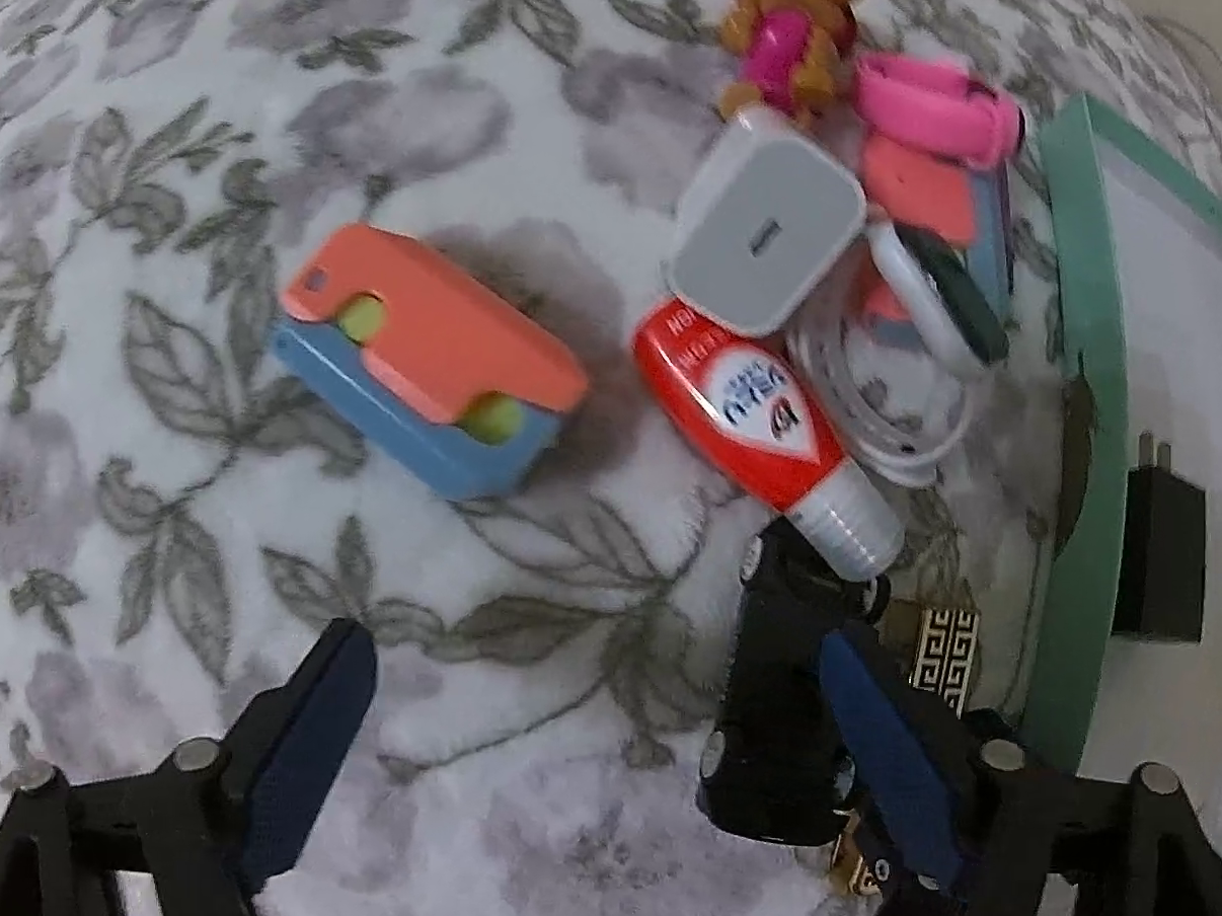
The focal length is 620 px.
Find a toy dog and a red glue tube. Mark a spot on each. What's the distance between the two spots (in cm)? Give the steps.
Toy dog: at (789, 25), depth ≈ 12.7 cm
Red glue tube: at (722, 387), depth ≈ 12.8 cm
Gap across the image ≈ 10.0 cm
Depth gap = 12.8 − 12.7 = 0.1 cm
Total distance = √(gap across the image² + depth gap²) = √(10.0² + 0.1²) = 10.0 cm
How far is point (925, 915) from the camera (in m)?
0.076
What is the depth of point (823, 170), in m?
0.102
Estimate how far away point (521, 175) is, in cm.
15.3
